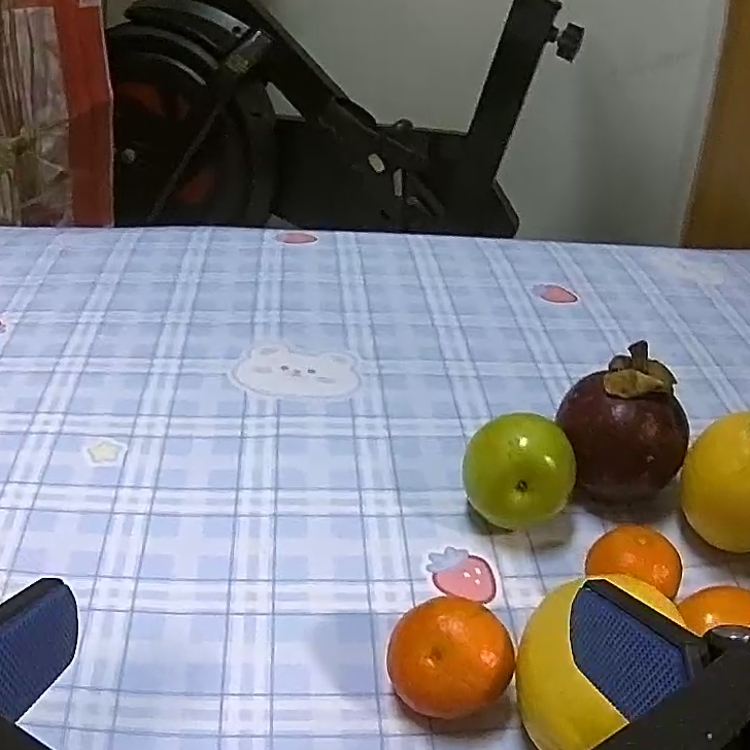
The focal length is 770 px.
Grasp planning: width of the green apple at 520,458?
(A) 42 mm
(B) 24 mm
(A) 42 mm
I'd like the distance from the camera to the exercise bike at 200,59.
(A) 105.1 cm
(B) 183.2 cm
(A) 105.1 cm
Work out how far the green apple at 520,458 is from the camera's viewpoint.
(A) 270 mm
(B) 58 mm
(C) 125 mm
(A) 270 mm
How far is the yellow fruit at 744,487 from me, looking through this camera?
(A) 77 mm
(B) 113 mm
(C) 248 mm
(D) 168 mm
(C) 248 mm
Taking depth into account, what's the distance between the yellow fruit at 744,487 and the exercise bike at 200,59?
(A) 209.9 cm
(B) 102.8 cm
(B) 102.8 cm
